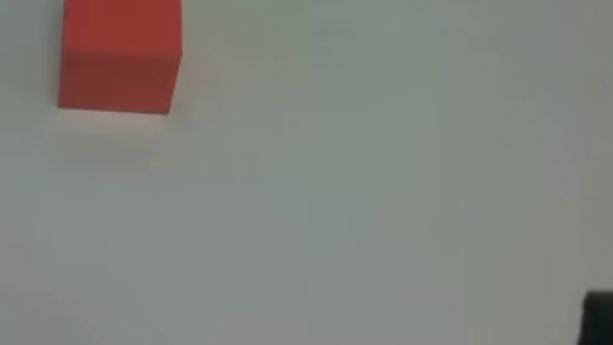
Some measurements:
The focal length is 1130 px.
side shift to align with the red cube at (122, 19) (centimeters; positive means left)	3
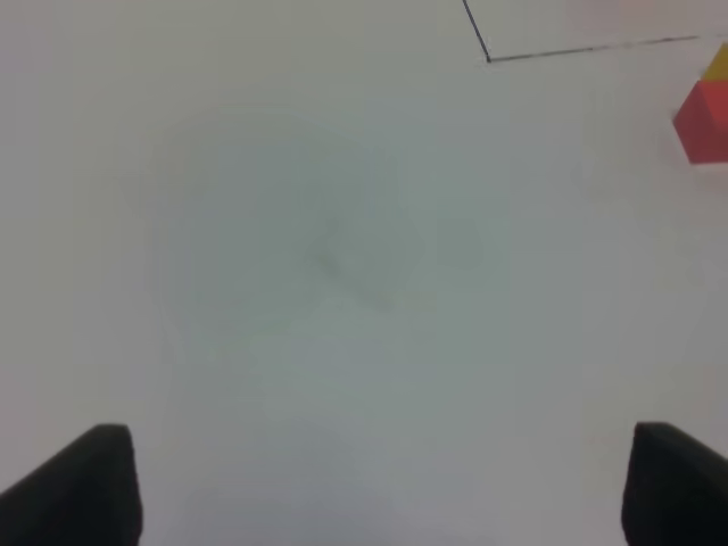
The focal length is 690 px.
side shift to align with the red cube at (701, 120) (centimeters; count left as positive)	-22
